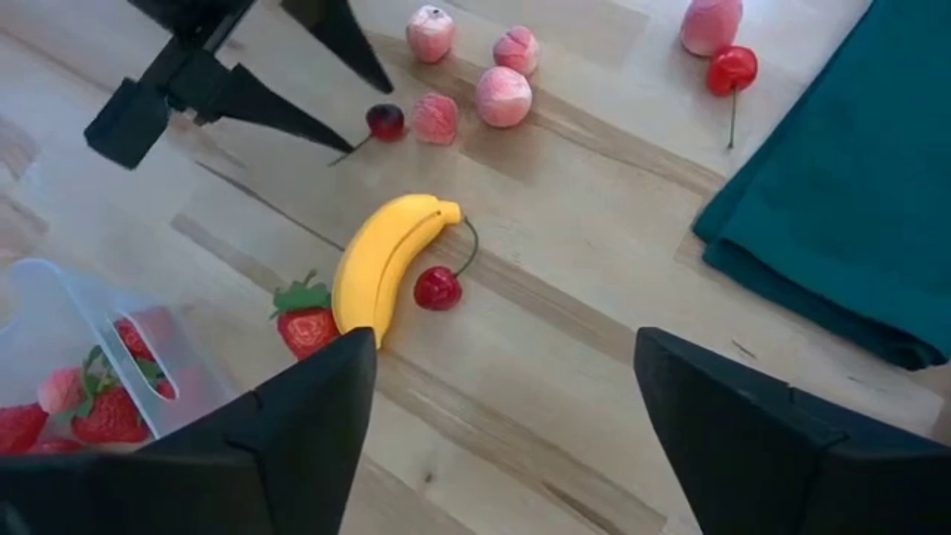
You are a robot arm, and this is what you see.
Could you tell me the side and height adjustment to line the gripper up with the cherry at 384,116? left 6.5 cm and up 3.8 cm
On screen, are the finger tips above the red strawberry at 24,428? yes
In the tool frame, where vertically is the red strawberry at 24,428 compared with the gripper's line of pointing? down 12.5 cm
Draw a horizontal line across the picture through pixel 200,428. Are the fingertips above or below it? above
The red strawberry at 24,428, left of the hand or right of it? left
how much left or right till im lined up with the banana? left 4.7 cm
